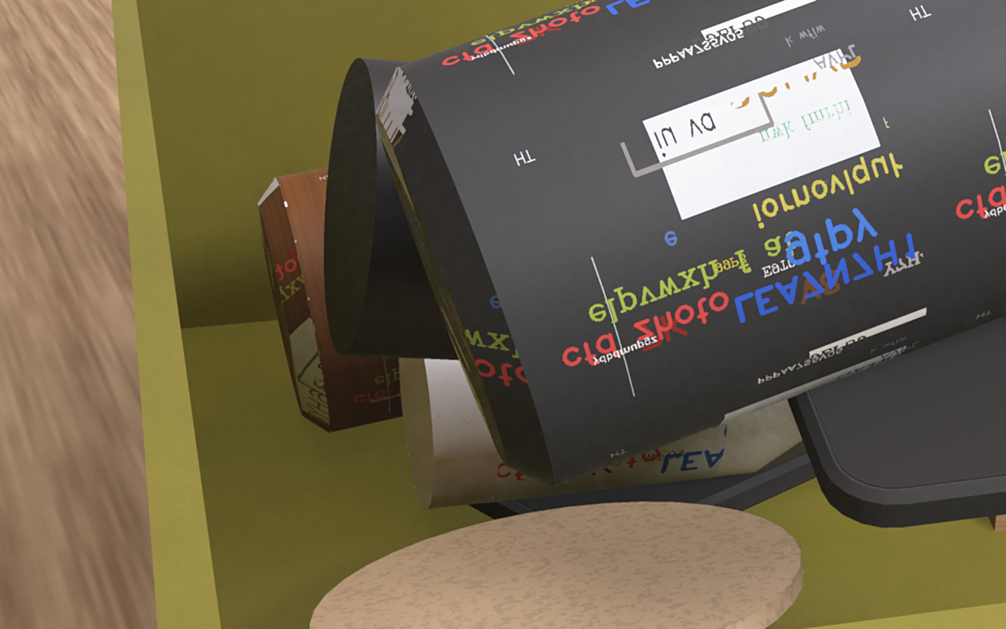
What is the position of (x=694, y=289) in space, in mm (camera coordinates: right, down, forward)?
(29, -4, 270)

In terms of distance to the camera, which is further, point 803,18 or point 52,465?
point 52,465

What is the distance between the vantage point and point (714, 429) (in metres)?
0.422

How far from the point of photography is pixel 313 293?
453 millimetres

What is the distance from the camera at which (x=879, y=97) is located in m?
0.270

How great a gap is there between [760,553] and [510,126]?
0.417ft

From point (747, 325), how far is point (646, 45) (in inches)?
1.78

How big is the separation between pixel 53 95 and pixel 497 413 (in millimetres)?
616

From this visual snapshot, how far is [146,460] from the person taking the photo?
21.6 centimetres

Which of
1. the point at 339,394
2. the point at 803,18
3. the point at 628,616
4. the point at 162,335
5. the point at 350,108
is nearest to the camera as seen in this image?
the point at 162,335

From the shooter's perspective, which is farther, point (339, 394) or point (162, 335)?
point (339, 394)

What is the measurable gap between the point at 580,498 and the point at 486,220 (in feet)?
0.604

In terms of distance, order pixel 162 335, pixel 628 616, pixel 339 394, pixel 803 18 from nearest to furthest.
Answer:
pixel 162 335
pixel 803 18
pixel 628 616
pixel 339 394

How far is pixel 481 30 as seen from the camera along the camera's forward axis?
0.551 meters

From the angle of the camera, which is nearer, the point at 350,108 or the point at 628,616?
the point at 628,616

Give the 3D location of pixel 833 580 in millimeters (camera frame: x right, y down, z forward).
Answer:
(76, 61, 417)

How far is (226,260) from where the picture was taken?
1.838ft

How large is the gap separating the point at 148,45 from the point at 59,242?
0.144 metres

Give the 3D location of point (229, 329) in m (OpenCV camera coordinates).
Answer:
(-0.085, 0.005, 0.564)

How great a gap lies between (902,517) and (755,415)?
0.465 feet

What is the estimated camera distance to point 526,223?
266 mm

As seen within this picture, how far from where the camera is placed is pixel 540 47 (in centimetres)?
28.1

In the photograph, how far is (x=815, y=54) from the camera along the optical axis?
0.271 meters
